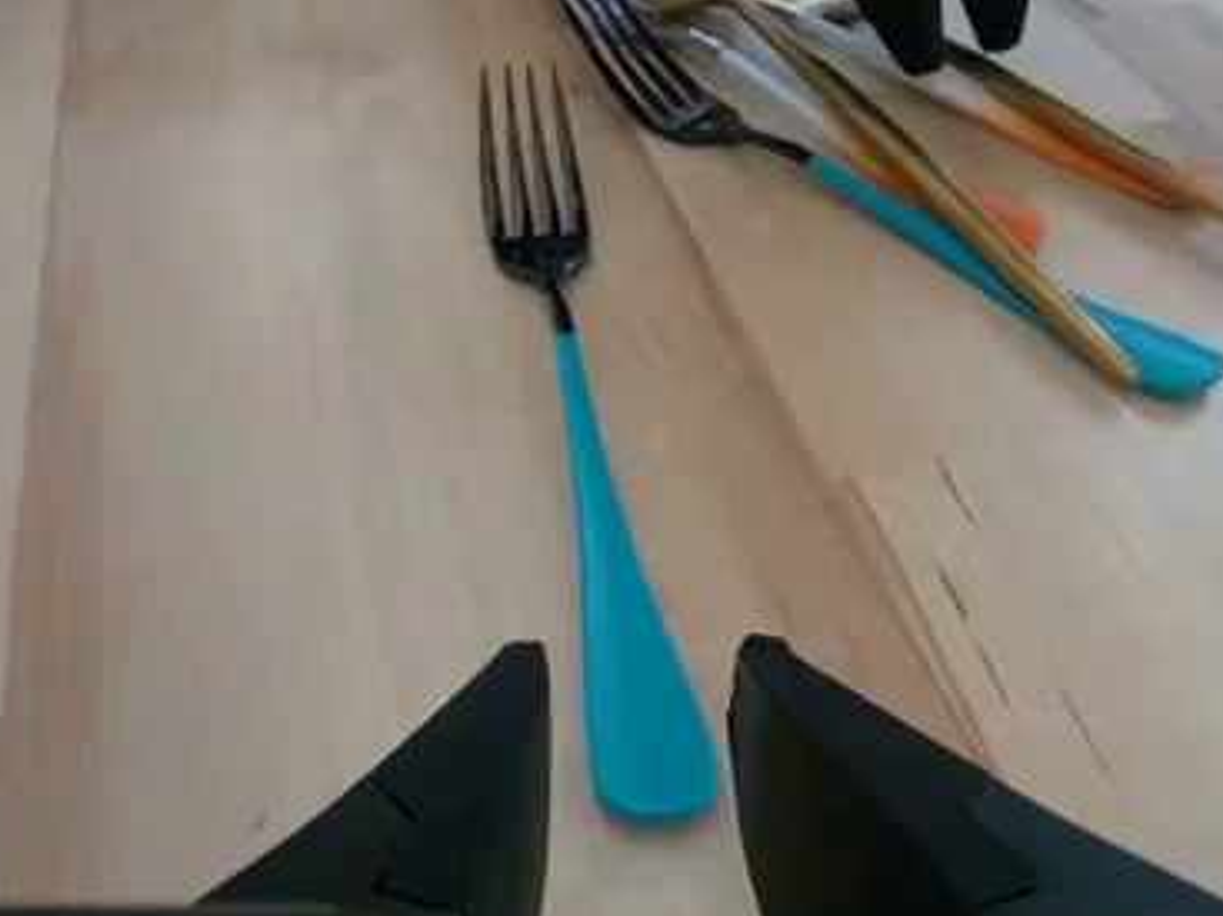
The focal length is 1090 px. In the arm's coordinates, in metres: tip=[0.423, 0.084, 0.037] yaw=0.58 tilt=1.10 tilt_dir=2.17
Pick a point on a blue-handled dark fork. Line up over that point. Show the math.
Blue-handled dark fork: pixel (648, 737)
Spot straight below the gripper: (637, 880)
Offset right in the picture ≈ 0.002 m
Offset up in the picture ≈ 0.020 m
Picture right, in the arm's axes = (cos(yaw), sin(yaw)) = (cos(0.58), sin(0.58)) = (0.836, 0.548)
Picture up, in the arm's axes = (-sin(yaw), cos(yaw)) = (-0.548, 0.836)
Move = offset right × picture right + offset up × picture up = 0.002 × (0.836, 0.548) + 0.020 × (-0.548, 0.836) = (-0.009, 0.018) m
New position = tip + move = (0.423, 0.084) + (-0.009, 0.018) = (0.414, 0.102) m
Length of the move = √((-0.009)² + 0.018²) = 0.02012 m
Lined up to begin with (within 0.02 m)? 0.02012 ≥ 0.02, so no
